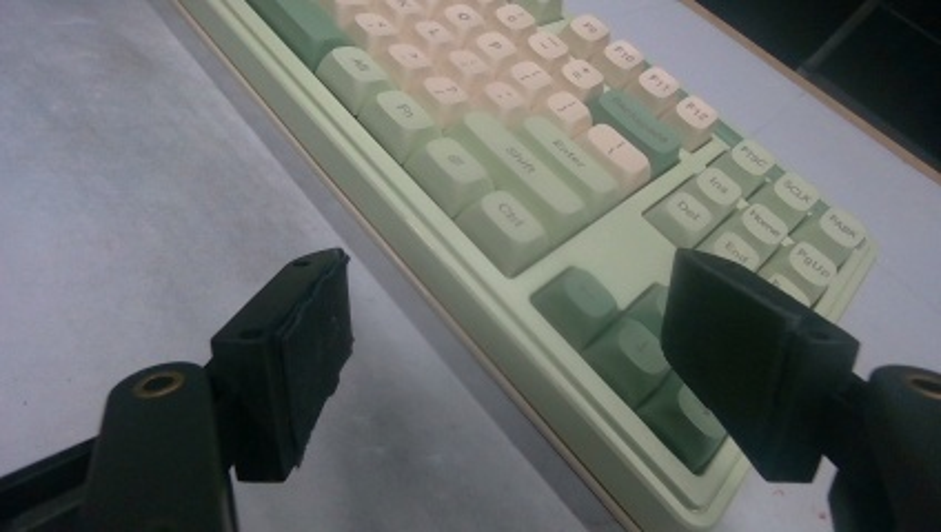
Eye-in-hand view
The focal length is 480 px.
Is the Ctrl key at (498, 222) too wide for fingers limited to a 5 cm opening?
no
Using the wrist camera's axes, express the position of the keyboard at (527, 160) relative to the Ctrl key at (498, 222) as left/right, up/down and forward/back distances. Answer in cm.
right by 1.0 cm, then up by 2.1 cm, then forward by 1.8 cm
